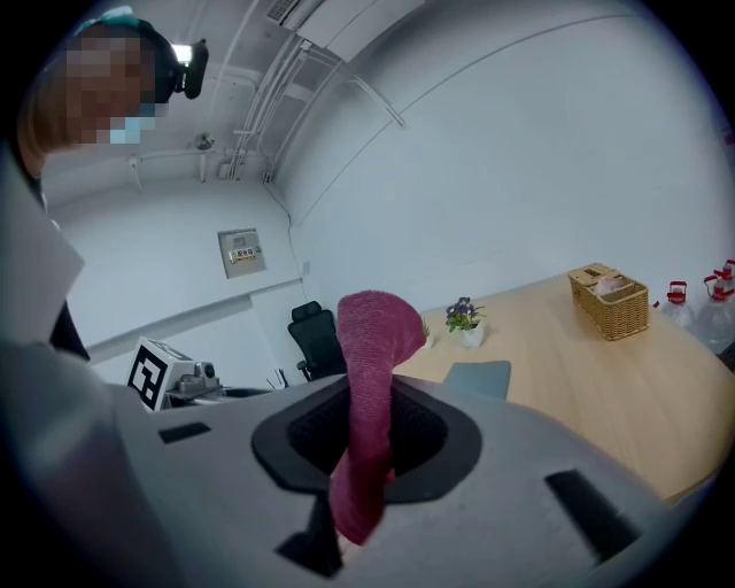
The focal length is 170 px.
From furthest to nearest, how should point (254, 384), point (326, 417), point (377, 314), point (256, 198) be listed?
point (256, 198) > point (254, 384) > point (377, 314) > point (326, 417)

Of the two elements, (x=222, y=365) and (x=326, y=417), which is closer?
(x=326, y=417)

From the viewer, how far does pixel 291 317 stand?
2.05m

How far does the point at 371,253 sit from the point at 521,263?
3.626 feet

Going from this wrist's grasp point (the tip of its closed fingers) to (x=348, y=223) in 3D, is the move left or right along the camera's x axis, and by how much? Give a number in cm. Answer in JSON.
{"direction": "left", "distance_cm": 18.1}

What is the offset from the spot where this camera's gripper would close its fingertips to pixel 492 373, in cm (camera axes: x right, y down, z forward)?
(29.2, 14.4, 21.5)

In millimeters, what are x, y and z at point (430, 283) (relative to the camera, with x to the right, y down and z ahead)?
(439, -37, 1180)

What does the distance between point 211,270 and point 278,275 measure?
2.621ft

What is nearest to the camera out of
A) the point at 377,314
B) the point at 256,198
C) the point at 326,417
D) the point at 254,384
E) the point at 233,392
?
the point at 326,417

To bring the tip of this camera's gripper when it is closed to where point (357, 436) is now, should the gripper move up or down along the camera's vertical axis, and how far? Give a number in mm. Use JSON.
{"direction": "down", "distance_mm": 30}

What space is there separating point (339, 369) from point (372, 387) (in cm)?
186.2

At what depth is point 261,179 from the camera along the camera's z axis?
7.063ft

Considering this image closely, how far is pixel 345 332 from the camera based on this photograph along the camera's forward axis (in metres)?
0.10

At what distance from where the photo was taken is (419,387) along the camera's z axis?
3.17 inches

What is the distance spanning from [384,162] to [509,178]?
888 millimetres

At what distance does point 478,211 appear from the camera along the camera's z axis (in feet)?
2.79

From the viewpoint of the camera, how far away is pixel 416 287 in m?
1.26

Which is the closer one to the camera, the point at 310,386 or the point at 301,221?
the point at 310,386

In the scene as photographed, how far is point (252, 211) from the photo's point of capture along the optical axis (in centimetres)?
198.0

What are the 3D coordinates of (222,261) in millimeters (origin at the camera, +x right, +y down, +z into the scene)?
(-1677, -310, 1616)

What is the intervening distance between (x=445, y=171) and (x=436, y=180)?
7.8cm

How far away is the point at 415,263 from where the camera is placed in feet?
4.02

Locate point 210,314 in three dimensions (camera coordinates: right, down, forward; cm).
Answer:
(-170.4, 28.0, 146.6)

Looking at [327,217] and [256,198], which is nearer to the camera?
[327,217]

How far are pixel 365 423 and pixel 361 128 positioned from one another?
185.3cm

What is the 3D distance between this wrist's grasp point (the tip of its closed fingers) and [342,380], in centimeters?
2.0

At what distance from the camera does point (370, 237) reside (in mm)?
1447
